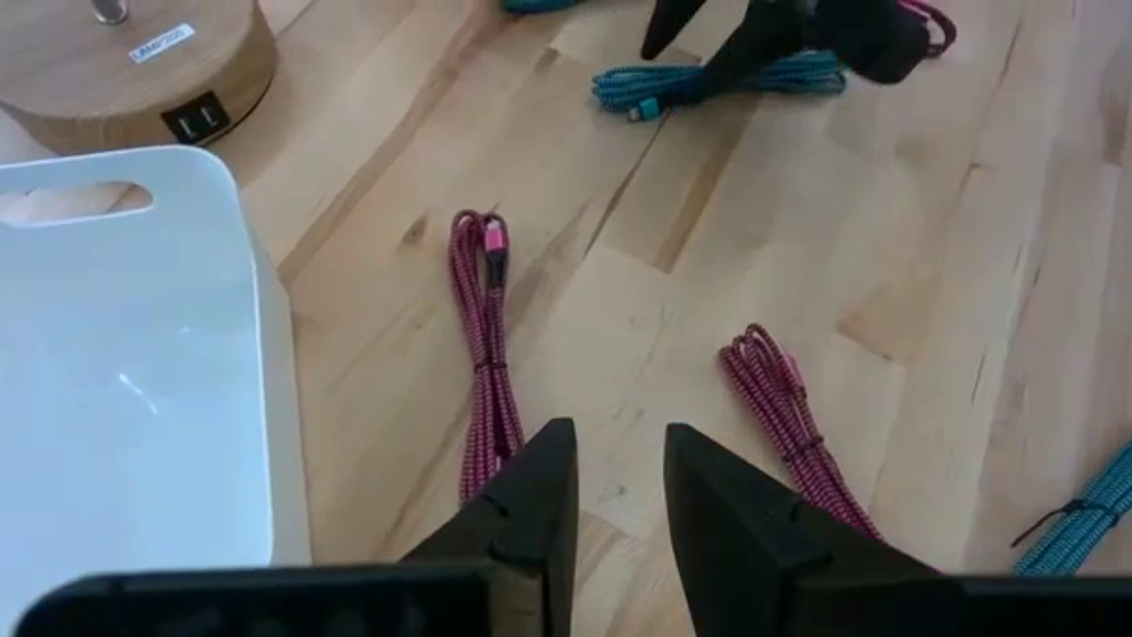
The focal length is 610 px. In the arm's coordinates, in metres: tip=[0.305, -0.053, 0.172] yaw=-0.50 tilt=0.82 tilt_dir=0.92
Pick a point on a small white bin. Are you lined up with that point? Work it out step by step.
Small white bin: at (139, 451)
Spot straight below the gripper: (536, 556)
Gap right in the image ≈ -0.172 m
Gap up in the image ≈ 0.040 m
Image right, in the arm's axes = (cos(yaw), sin(yaw)) = (cos(-0.50), sin(-0.50)) = (0.878, -0.479)
Image up, in the arm's axes = (-sin(yaw), cos(yaw)) = (0.479, 0.878)
Move = gap right * image right + gap up * image up = -0.172 * (0.878, -0.479) + 0.040 * (0.479, 0.878) = (-0.132, 0.118) m
New position = tip + move = (0.305, -0.053) + (-0.132, 0.118) = (0.173, 0.065) m
Distance to move = sqrt((-0.132)^2 + 0.118^2) = 0.177 m
Lined up (within 0.02 m)? 0.177 >= 0.02, so no
